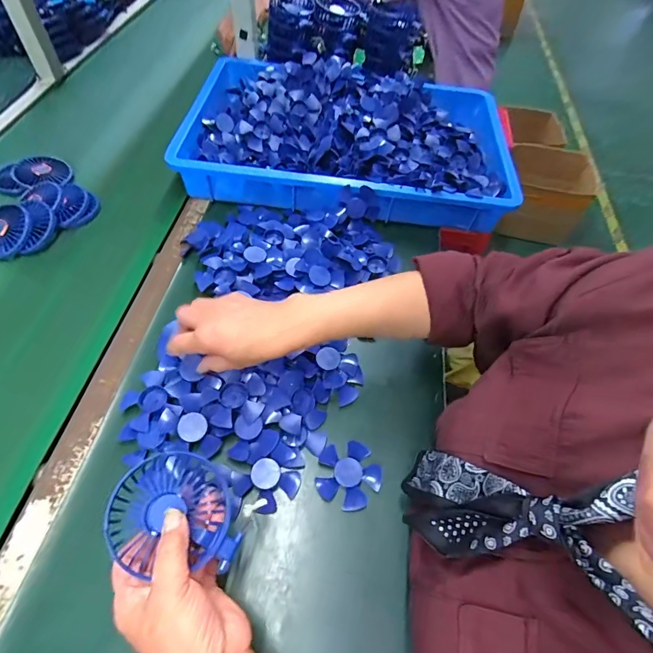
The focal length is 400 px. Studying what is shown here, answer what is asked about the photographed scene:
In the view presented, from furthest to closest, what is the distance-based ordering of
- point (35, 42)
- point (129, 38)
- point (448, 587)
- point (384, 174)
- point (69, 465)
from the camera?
1. point (129, 38)
2. point (35, 42)
3. point (384, 174)
4. point (69, 465)
5. point (448, 587)

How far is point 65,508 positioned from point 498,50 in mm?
1642

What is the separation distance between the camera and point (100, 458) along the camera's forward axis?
1.437 feet

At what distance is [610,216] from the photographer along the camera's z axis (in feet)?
5.543

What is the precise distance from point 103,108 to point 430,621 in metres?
1.152

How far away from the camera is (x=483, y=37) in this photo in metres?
1.219

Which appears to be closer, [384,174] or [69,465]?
[69,465]

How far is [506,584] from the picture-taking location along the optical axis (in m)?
0.249

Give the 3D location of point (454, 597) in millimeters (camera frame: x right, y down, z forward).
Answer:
(86, 184, 271)

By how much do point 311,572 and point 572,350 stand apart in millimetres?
318

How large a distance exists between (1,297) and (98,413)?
471 millimetres

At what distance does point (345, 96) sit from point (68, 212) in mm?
531

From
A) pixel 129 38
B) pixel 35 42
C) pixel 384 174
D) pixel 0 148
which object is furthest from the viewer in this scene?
pixel 129 38

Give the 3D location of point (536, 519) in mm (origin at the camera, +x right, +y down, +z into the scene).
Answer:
(122, 113, 234)

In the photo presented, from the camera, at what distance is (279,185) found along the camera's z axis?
64.5cm

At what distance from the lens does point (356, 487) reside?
0.437 m

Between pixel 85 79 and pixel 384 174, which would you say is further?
pixel 85 79

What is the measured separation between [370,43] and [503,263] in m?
0.696

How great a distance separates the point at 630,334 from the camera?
25.7 centimetres

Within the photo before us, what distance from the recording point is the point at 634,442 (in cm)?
23.0

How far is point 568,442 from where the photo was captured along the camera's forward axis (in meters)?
0.260

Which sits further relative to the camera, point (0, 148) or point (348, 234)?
point (0, 148)

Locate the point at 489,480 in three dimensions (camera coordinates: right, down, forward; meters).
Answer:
(0.117, 0.110, 0.288)
